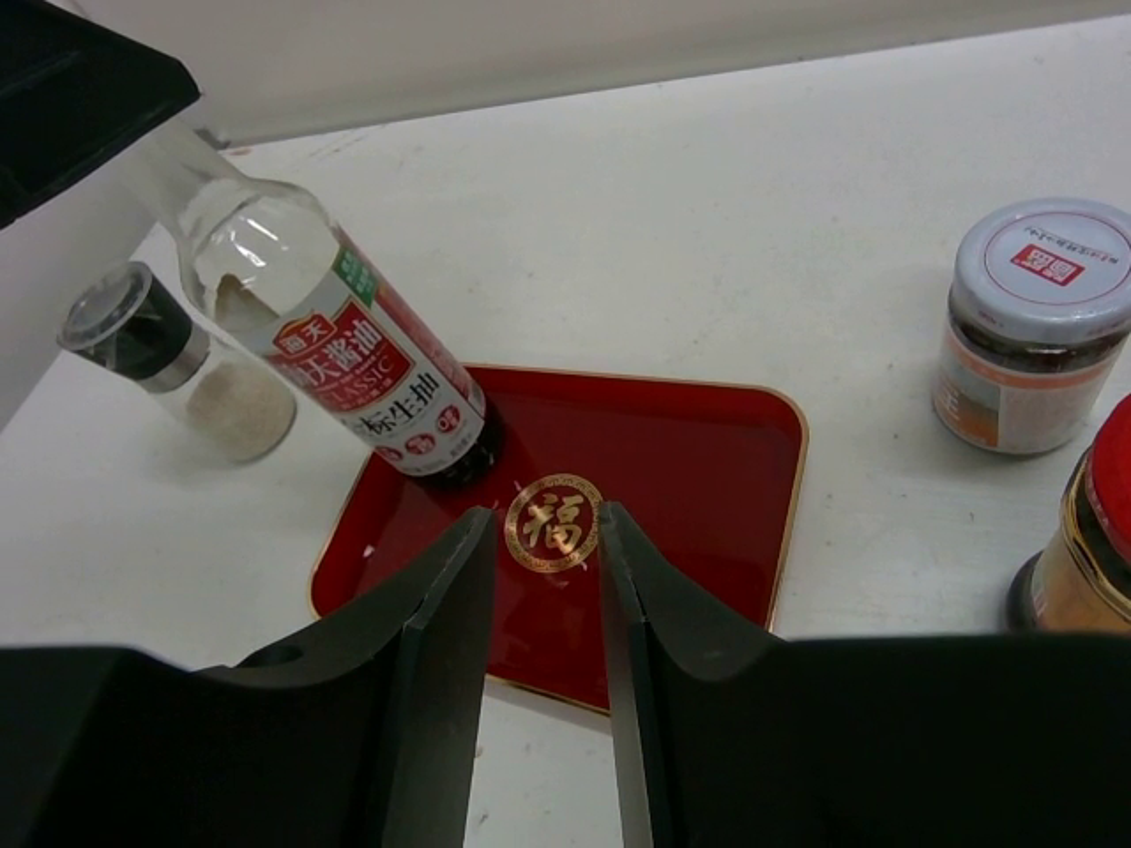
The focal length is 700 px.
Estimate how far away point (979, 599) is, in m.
0.279
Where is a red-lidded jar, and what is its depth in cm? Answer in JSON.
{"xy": [1073, 587], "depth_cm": 19.4}
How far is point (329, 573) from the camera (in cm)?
37.6
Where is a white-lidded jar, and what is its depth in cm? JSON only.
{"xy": [1038, 322], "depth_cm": 23.4}
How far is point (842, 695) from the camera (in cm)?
3.2
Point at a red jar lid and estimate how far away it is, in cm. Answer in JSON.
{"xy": [1105, 454], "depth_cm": 16.6}
